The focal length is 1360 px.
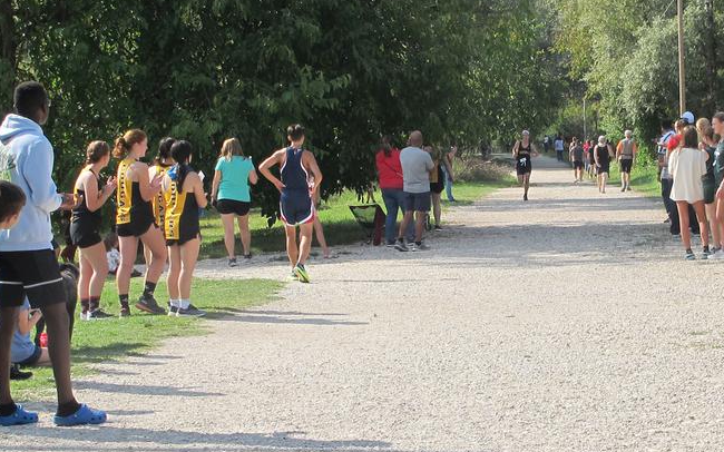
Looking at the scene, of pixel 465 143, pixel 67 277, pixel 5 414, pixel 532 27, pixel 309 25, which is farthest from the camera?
pixel 532 27

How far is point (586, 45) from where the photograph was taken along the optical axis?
5592 cm

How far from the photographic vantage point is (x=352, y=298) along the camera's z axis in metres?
14.8

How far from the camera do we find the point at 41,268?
800 cm

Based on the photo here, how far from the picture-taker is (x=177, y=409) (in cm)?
850

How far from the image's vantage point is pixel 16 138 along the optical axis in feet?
26.5

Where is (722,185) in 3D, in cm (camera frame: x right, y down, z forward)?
(453, -51, 1720)

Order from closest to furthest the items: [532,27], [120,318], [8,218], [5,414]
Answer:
[8,218] → [5,414] → [120,318] → [532,27]

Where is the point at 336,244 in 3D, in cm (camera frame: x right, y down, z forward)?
(-44, 32, 2392)

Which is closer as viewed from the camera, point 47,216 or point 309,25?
point 47,216

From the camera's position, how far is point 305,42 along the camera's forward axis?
23.1 m

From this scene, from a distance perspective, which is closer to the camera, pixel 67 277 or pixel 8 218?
pixel 8 218

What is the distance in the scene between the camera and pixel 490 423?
788 centimetres

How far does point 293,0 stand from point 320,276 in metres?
7.24

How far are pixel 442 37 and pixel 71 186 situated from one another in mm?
7205

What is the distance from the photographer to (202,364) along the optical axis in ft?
34.0

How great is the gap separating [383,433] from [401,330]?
4.54 metres

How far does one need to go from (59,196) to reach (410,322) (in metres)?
5.16

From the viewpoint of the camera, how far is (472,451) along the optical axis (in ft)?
23.3

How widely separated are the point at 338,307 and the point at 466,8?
45.5ft

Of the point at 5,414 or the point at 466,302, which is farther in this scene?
the point at 466,302

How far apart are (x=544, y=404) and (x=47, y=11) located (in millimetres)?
17439

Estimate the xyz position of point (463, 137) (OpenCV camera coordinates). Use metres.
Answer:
(1.97, -1.71, 26.36)
